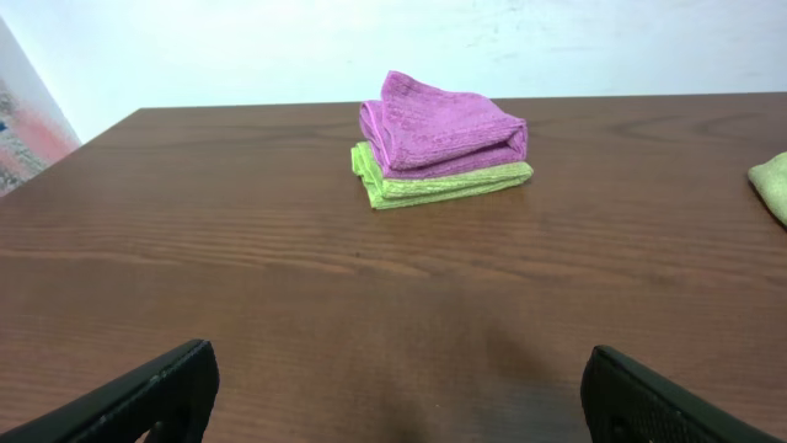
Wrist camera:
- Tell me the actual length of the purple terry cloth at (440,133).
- approx. 159 mm
